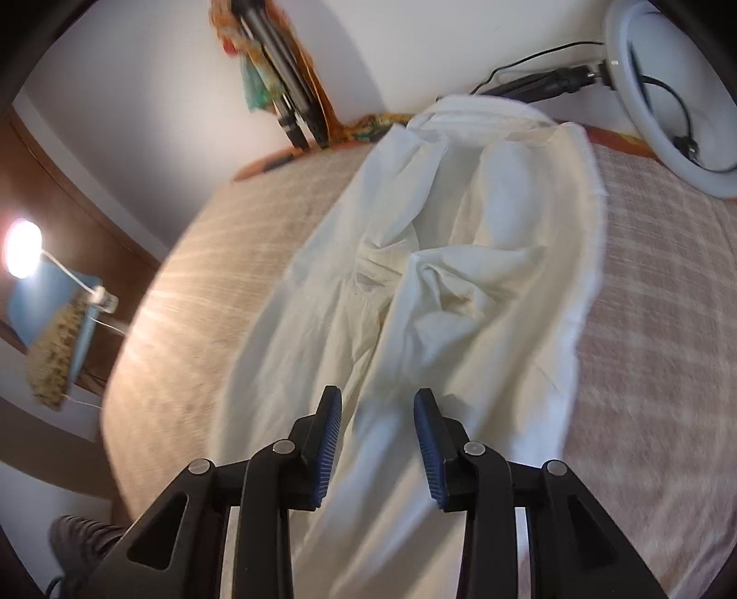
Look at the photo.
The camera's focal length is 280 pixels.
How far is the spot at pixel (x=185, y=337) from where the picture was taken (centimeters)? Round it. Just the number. 27
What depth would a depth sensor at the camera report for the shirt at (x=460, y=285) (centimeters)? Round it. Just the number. 14
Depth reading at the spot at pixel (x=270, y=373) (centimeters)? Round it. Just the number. 18
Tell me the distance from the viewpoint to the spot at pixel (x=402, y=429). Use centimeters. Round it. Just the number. 13
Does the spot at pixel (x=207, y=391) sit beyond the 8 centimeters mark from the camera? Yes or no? yes
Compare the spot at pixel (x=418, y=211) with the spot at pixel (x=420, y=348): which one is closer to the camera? spot at pixel (x=420, y=348)
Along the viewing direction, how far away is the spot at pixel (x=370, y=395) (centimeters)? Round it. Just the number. 14
